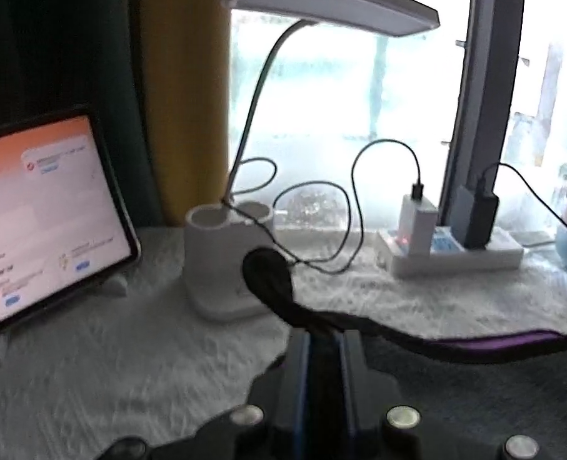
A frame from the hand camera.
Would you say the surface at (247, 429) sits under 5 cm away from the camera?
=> Nope
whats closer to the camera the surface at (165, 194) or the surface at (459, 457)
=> The surface at (459, 457)
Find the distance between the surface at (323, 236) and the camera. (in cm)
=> Approximately 48.1 cm
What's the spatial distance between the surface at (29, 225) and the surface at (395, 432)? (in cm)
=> Approximately 36.1 cm
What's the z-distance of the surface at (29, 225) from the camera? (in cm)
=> Approximately 30.7 cm
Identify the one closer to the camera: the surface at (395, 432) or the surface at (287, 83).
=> The surface at (395, 432)
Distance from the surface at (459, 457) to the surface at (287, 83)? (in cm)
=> Approximately 53.6 cm
